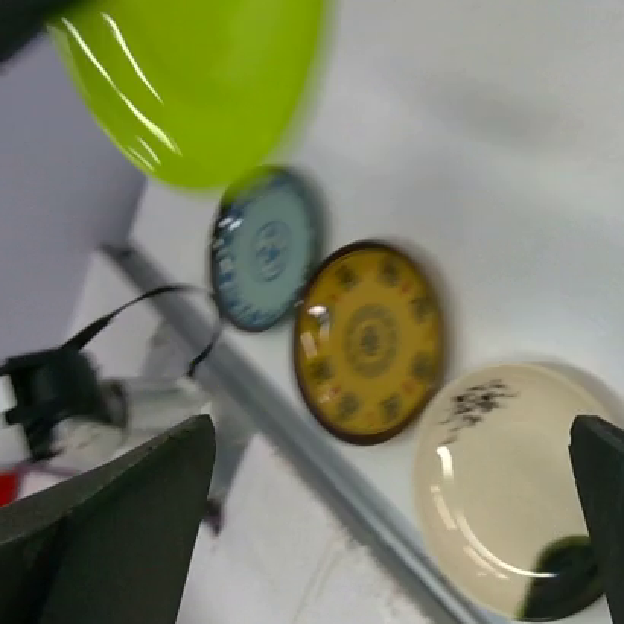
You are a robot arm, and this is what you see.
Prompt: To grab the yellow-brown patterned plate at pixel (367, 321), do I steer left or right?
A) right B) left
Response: B) left

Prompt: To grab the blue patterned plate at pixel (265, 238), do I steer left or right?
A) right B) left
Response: B) left

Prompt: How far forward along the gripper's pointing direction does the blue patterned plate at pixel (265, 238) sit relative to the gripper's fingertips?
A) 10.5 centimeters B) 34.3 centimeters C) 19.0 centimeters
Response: B) 34.3 centimeters

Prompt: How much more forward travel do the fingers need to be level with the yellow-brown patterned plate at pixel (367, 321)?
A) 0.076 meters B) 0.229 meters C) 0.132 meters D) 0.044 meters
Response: B) 0.229 meters

